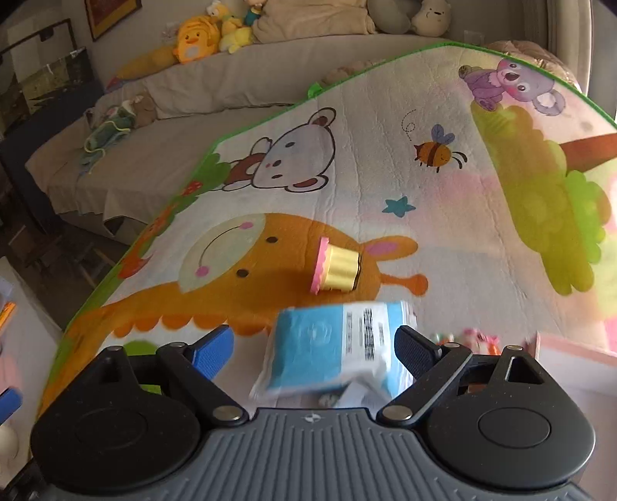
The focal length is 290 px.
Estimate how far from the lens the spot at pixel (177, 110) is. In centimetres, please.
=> Its depth is about 120 cm.
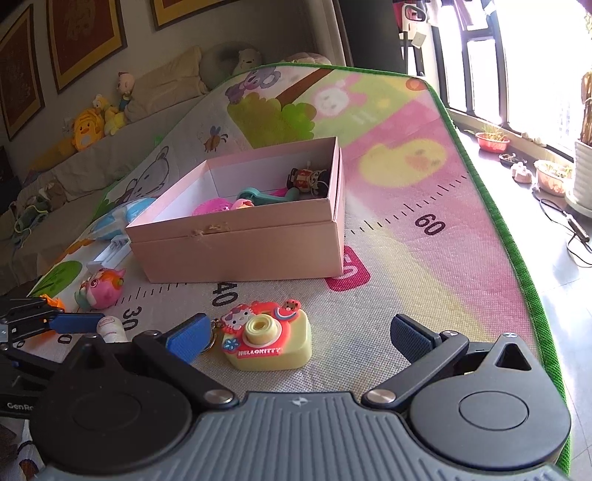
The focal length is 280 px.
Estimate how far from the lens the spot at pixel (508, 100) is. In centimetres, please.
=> Its depth is about 171 cm.
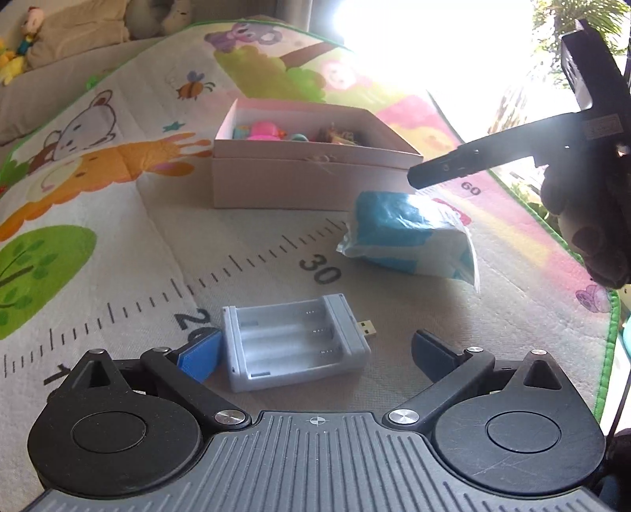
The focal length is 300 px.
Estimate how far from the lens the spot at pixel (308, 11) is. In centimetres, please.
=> Its depth is about 69 cm.
